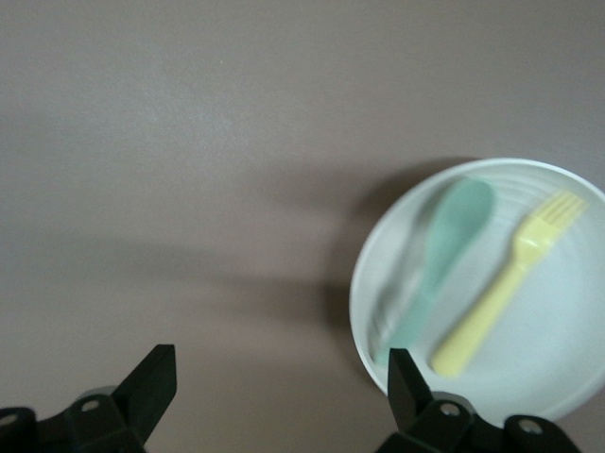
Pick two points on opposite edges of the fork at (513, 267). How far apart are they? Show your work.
True span ~ 16.5 cm
Edge pixels: (435, 371), (571, 192)
Span in the image = sqrt((571 - 435)**2 + (371 - 192)**2) = 225 px
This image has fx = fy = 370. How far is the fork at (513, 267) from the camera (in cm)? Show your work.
Distance from the camera = focal length * true span / span in the image = 370 * 16.5 / 225 = 27.1 cm
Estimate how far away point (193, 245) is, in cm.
27.0
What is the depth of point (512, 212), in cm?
26.5
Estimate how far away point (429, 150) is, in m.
0.258
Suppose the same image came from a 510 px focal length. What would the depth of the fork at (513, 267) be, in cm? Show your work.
Distance from the camera = focal length * true span / span in the image = 510 * 16.5 / 225 = 37.4 cm
